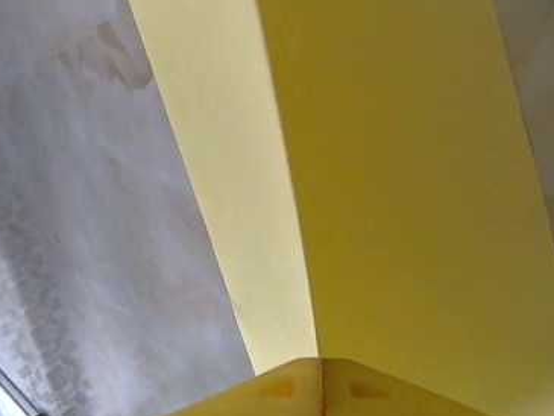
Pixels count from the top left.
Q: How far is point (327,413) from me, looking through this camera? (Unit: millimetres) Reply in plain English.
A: 74 mm.
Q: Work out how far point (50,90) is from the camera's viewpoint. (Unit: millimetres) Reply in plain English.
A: About 217 mm from the camera.
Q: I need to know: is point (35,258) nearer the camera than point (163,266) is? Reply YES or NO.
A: NO.
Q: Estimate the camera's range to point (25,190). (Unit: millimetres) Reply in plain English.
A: Maybe 295 mm.
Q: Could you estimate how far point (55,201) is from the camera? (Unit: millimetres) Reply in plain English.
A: Depth: 266 mm.
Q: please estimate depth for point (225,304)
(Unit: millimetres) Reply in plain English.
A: 180 mm.
